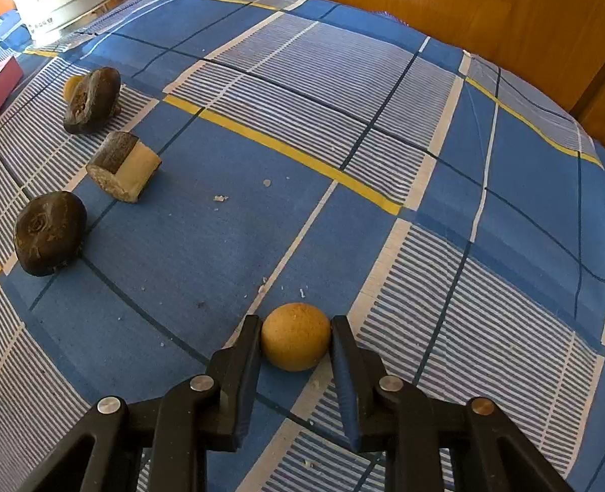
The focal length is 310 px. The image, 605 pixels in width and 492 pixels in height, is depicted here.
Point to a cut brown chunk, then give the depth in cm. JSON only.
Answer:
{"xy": [123, 166], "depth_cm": 12.0}

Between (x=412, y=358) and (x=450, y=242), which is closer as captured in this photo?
(x=412, y=358)

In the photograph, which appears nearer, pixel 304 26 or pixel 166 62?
pixel 166 62

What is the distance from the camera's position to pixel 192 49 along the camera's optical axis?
0.648 feet

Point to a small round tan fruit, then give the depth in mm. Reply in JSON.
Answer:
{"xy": [295, 336], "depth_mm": 106}

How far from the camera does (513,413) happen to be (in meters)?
0.110

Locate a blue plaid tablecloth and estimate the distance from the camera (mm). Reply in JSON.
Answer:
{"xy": [403, 152], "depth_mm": 164}

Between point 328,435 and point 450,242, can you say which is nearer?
point 328,435

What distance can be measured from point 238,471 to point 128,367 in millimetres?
62

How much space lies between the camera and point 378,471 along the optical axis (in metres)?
0.098

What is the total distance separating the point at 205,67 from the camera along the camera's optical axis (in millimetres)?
188

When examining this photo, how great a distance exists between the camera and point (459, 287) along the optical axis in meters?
0.134

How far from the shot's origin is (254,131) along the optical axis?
0.538 ft

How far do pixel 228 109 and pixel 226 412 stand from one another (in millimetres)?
163

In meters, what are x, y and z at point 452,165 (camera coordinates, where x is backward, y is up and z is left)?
(-0.164, 0.048, -0.089)

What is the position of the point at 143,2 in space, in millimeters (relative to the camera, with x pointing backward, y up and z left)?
(-253, 299, 193)

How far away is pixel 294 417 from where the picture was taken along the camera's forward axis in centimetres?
10.8

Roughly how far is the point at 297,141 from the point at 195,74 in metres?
0.098

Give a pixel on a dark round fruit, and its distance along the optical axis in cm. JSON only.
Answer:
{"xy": [50, 233], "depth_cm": 10.8}

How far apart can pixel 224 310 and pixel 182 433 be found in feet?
0.225

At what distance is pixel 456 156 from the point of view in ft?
0.548
